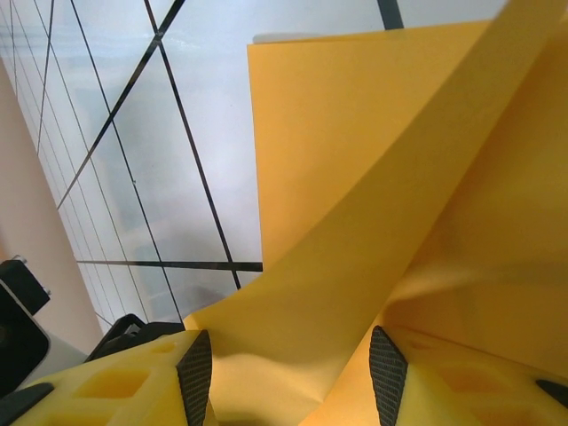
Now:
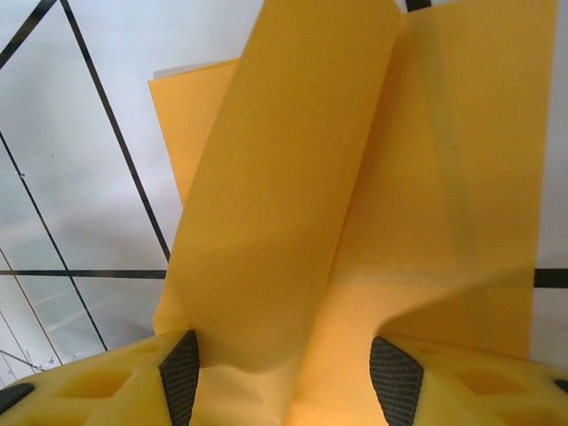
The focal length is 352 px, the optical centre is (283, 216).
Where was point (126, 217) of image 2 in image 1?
[199, 214]
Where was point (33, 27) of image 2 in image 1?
[144, 69]
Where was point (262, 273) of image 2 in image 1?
[282, 255]
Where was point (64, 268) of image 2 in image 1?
[158, 259]
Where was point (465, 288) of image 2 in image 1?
[449, 274]
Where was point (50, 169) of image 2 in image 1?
[151, 177]
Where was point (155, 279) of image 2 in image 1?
[219, 267]
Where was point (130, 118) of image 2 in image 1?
[202, 132]
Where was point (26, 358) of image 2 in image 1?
hidden
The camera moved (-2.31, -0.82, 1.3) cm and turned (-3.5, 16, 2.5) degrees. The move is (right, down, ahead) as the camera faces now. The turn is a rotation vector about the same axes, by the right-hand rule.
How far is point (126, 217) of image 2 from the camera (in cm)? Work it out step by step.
Same point in image 1: (199, 214)
Lens distortion: small
Without the rotation = (199, 214) rotated by (3.5, -16, -2.5) degrees = (84, 197)
Shift in x = 84 - 126 = -42 px
Pixels from centre = 84 - 283 = -199 px
Depth = (focal length * move right - pixels from centre * move ahead) / shift = (352 * (-2.31) - (-199) * 1.3) / (-42) = (-813.12 - (-258.7)) / (-42) = -554.42 / (-42) = 13.2 cm
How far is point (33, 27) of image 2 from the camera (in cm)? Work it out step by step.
Same point in image 1: (144, 69)
Lens distortion: small
Without the rotation = (144, 69) rotated by (3.5, -16, -2.5) degrees = (-4, 24)
Shift in x = -4 - 33 = -37 px
Pixels from centre = -4 - 283 = -287 px
Depth = (focal length * move right - pixels from centre * move ahead) / shift = (352 * (-2.31) - (-287) * 1.3) / (-37) = (-813.12 - (-373.1)) / (-37) = -440.02 / (-37) = 11.9 cm
